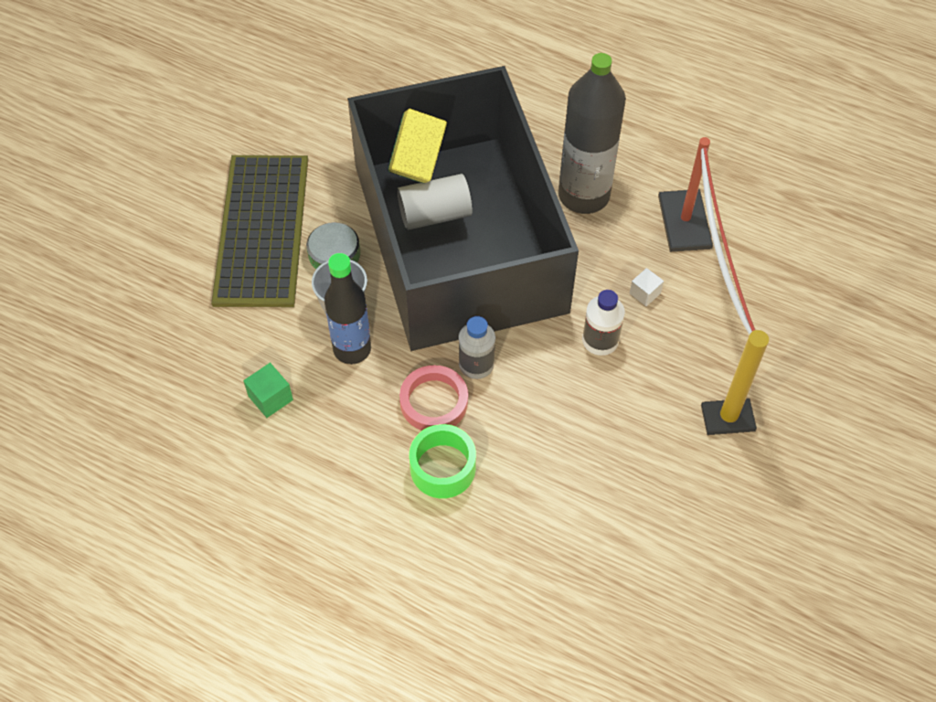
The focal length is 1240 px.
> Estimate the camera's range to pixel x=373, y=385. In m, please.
About 1.89 meters from the camera.
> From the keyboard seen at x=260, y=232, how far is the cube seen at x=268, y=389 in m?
Roughly 0.32 meters in a straight line.
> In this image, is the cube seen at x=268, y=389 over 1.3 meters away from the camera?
yes
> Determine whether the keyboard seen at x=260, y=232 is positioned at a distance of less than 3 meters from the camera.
yes
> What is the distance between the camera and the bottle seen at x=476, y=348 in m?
It's roughly 1.82 meters from the lens.
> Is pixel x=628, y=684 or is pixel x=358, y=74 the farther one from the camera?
Pixel x=358, y=74, by depth.
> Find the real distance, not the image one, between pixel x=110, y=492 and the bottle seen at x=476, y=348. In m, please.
That's roughly 0.57 meters.
